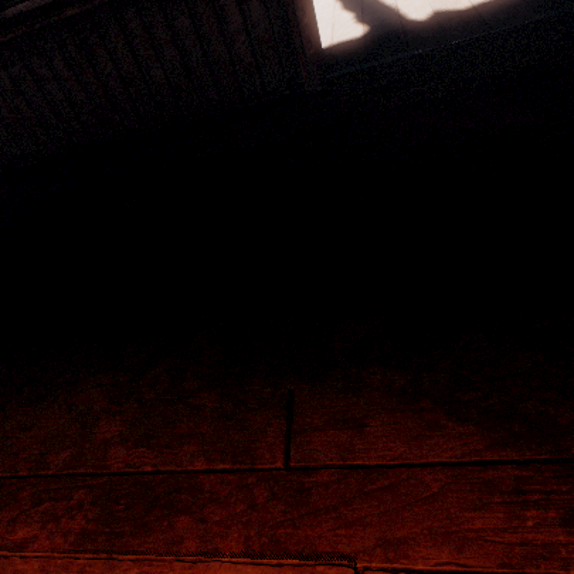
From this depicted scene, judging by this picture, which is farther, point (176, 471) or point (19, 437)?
point (19, 437)

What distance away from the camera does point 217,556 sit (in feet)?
3.35

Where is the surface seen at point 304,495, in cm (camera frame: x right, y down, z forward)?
(4, 52, 108)

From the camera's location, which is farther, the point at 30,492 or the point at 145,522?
the point at 30,492

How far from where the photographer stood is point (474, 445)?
107 cm

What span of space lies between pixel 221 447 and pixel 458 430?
2.08 feet

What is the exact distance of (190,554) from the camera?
1.04 metres

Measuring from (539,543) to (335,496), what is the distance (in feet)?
1.40

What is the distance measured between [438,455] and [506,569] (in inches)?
10.4

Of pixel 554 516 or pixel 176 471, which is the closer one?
pixel 554 516

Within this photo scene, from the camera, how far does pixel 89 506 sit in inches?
47.8

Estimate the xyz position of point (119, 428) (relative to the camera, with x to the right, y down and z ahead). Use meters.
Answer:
(-0.54, 0.46, 1.40)

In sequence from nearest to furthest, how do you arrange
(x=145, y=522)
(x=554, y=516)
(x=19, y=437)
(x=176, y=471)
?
(x=554, y=516) < (x=145, y=522) < (x=176, y=471) < (x=19, y=437)

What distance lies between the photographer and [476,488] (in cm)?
99

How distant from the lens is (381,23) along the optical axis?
3.65 metres

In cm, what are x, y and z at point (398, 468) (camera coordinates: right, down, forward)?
(27, 45, 107)

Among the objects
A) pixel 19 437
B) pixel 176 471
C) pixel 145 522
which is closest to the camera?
pixel 145 522

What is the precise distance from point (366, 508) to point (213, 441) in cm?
47

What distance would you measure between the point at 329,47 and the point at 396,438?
3.28 metres

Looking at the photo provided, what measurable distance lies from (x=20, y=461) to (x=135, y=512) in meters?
0.52

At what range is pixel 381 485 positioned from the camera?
105 centimetres

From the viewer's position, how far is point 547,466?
988 mm

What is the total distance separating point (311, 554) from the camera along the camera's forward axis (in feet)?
3.19
